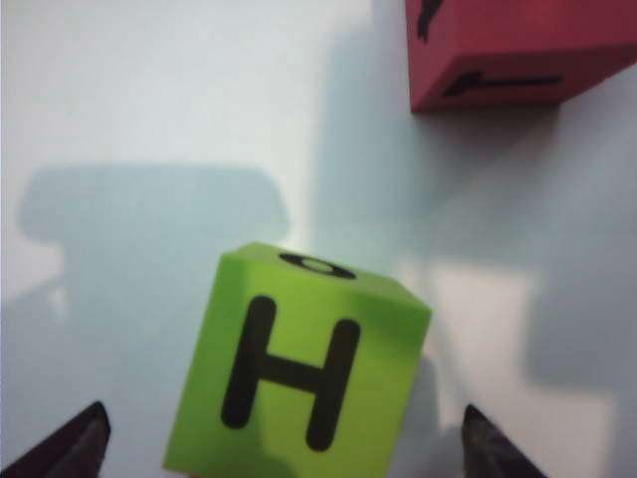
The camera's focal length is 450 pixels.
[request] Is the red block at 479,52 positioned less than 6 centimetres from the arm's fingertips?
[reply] no
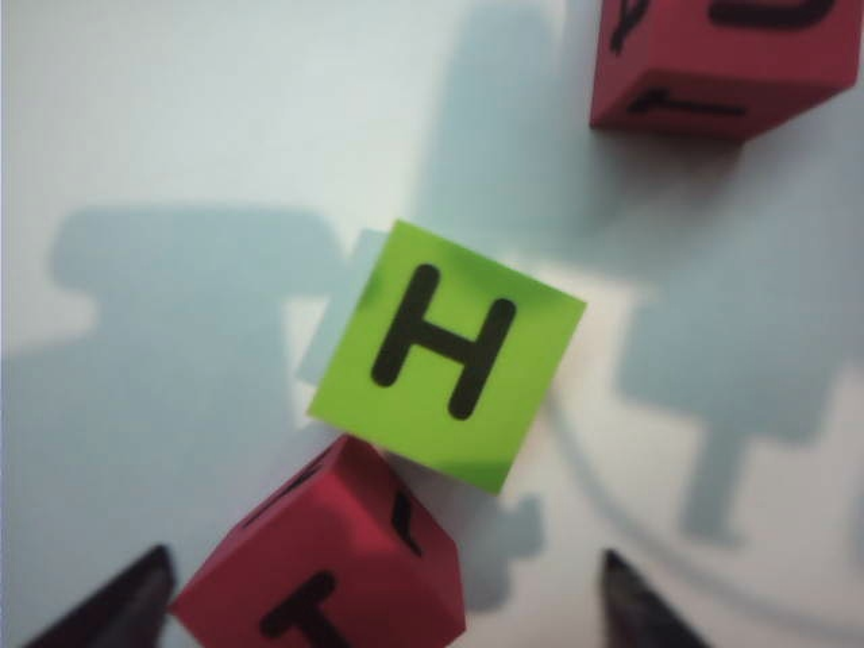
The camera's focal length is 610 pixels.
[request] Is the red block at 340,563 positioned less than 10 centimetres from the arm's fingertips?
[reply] yes
